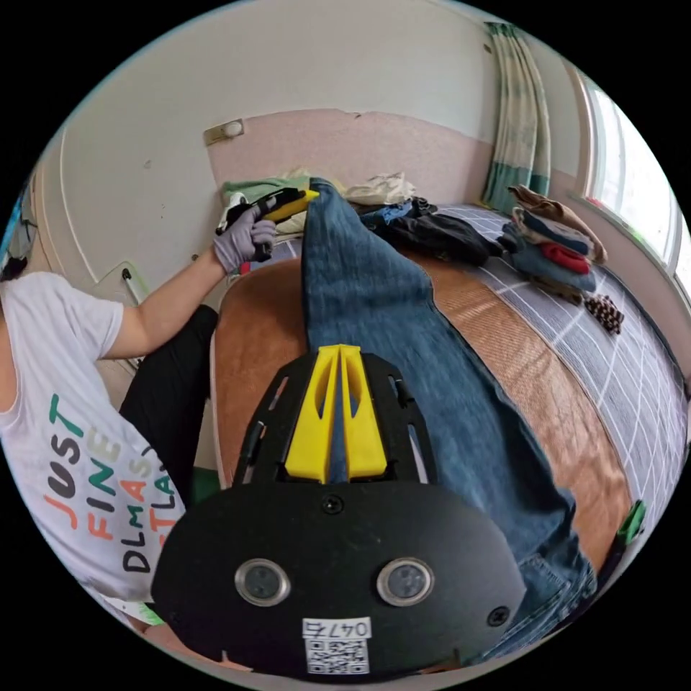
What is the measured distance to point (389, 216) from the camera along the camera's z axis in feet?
2.73

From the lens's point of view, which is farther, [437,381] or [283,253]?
[283,253]

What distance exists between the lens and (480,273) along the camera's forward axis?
0.75 meters

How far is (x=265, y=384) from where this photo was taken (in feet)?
1.54

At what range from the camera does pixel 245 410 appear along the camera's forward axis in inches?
17.09

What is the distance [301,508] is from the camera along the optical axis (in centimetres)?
4.5

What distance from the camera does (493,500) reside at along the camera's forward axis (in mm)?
269

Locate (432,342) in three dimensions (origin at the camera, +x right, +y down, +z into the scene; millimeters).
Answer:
(219, -30, 501)

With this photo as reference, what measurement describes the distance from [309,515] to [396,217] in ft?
3.61

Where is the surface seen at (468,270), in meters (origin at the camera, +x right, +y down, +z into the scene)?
(0.527, -0.367, 0.763)

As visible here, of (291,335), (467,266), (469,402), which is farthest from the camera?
(467,266)

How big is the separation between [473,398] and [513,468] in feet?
0.61

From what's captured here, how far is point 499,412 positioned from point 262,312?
2.405ft

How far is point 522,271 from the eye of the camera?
2.403 feet

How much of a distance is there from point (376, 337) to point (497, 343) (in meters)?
0.38

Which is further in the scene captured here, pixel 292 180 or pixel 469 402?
pixel 292 180

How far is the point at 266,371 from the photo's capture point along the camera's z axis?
0.49 metres

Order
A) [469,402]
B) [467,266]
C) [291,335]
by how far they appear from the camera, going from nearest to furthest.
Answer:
[469,402], [291,335], [467,266]

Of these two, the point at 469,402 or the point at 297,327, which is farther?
the point at 297,327

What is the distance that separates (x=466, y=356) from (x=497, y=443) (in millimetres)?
226

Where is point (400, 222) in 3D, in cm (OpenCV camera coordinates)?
(24.9, -62.7, 84.1)

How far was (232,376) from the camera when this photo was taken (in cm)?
49.5

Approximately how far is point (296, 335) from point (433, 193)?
225.1cm
